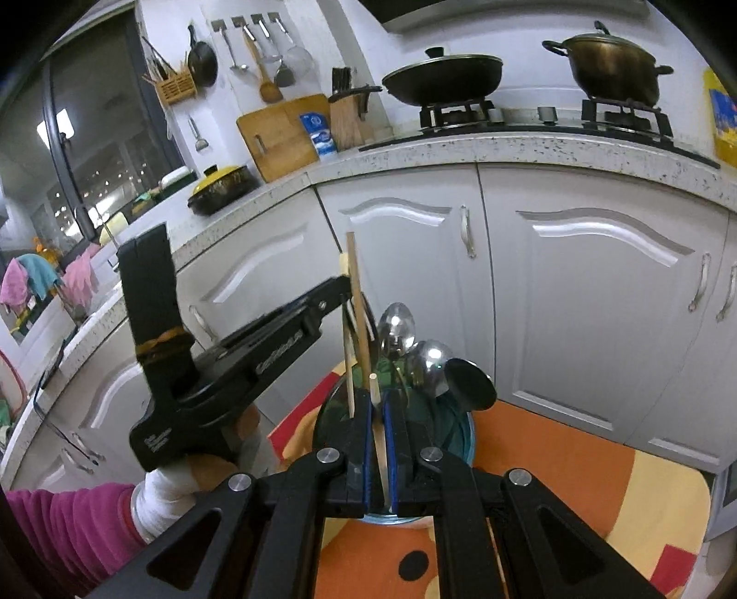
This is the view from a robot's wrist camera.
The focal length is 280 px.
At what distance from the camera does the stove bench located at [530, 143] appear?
Looks like 28.5 cm.
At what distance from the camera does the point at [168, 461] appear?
Looks like 10.3 cm.
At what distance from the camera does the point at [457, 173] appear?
Looks like 42.0 cm.
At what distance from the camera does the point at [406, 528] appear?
Looks like 22.9 cm.
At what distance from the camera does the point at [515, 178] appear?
Looks like 35.7 cm.
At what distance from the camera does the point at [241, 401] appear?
Looks like 11.6 cm.
